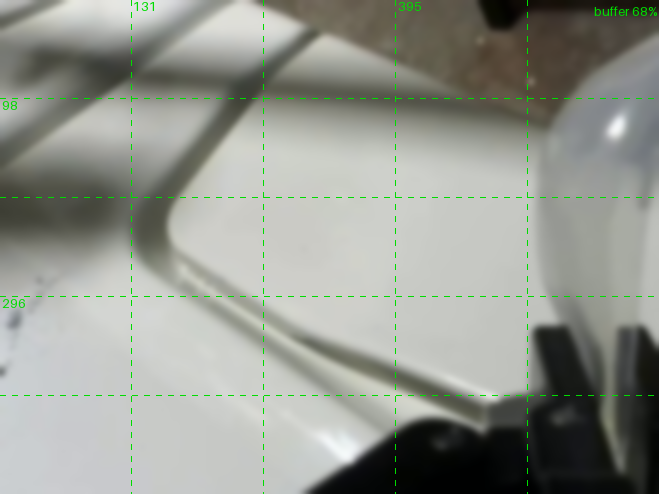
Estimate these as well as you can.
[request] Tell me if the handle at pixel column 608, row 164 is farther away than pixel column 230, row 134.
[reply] nope
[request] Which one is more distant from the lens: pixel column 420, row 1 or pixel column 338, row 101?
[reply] pixel column 420, row 1
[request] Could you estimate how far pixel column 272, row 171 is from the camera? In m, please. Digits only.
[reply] 0.340
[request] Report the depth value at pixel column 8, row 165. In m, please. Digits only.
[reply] 0.385
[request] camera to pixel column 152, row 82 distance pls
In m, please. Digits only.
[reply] 0.396
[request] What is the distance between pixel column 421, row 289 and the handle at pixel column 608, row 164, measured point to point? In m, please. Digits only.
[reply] 0.128
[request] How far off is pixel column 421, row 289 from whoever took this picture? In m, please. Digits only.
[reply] 0.286
